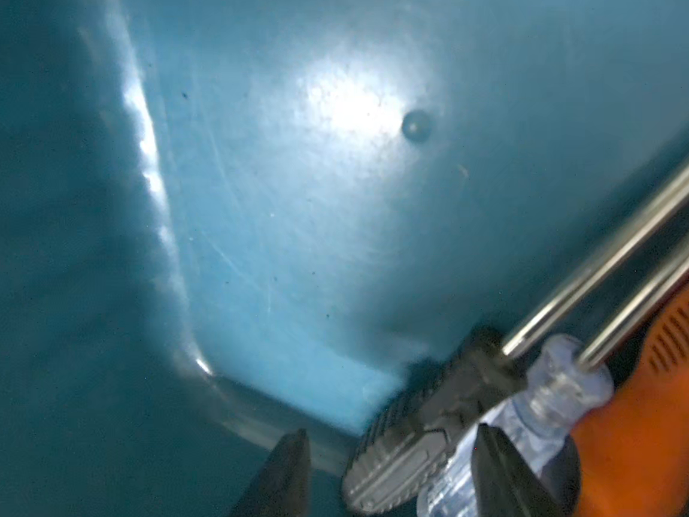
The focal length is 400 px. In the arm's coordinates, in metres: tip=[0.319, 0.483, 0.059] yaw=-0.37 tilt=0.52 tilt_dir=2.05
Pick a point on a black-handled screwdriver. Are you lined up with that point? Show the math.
Black-handled screwdriver: pixel (416, 431)
Going straight down, the gripper lands at: (410, 422)
Gap right in the image ≈ 0.002 m
Gap up in the image ≈ -0.002 m
Image right, in the arm's axes = (cos(yaw), sin(yaw)) = (cos(-0.37), sin(-0.37)) = (0.932, -0.362)
Image up, in the arm's axes = (-sin(yaw), cos(yaw)) = (0.362, 0.932)
Move = gap right × image right + gap up × image up = 0.002 × (0.932, -0.362) + (-0.002) × (0.362, 0.932) = (0.001, -0.003) m
Target = tip + move = (0.319, 0.483) + (0.001, -0.003) = (0.320, 0.480) m
Distance to move = √(0.001² + (-0.003)²) = 0.003 m
Lined up (within 0.02 m)? 0.003 < 0.02, so yes
